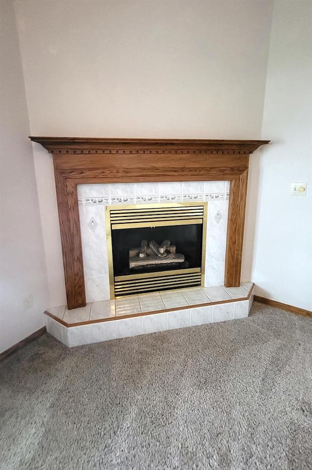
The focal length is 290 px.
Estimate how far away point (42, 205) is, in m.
2.190
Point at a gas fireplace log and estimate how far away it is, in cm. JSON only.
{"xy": [155, 261], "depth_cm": 260.1}
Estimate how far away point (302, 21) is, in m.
2.142
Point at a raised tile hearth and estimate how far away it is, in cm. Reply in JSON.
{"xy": [148, 313], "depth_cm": 227.1}
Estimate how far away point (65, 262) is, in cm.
222.1
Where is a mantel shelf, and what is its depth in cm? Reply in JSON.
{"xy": [146, 146], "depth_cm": 211.4}
